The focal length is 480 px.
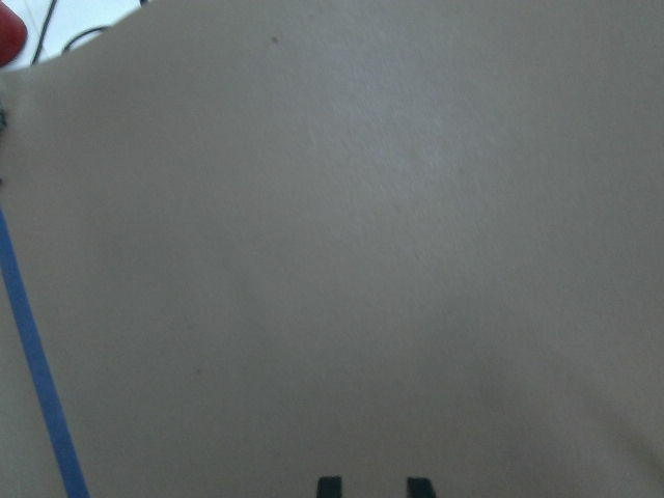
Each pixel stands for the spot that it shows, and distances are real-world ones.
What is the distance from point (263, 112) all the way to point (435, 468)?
191 mm

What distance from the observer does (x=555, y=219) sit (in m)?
0.21

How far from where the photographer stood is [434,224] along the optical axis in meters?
0.22

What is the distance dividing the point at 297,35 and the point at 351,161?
86mm

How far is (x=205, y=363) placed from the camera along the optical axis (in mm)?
222

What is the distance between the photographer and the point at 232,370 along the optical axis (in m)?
0.22

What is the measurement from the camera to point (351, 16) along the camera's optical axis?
0.869 ft

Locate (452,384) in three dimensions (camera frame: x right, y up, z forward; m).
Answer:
(0.049, -0.056, 0.198)

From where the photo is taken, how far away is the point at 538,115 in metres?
0.23

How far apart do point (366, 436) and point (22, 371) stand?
0.18 metres

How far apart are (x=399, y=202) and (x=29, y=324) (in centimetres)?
20.0

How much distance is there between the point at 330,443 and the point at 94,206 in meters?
0.18

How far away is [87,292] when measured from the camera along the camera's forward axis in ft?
0.81

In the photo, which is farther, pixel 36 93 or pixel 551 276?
pixel 36 93

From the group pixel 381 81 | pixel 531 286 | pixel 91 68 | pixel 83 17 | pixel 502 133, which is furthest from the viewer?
pixel 83 17

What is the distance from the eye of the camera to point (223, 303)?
0.23m

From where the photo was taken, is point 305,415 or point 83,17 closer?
point 305,415

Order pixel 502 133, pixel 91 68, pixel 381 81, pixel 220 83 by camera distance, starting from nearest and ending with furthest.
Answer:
pixel 502 133
pixel 381 81
pixel 220 83
pixel 91 68

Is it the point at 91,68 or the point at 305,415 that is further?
the point at 91,68

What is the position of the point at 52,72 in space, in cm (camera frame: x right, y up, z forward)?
(-17.6, 11.0, 29.9)

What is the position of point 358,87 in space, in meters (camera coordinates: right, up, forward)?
(0.013, 0.083, 0.250)

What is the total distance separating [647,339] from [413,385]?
93mm

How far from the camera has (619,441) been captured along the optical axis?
17.9 centimetres
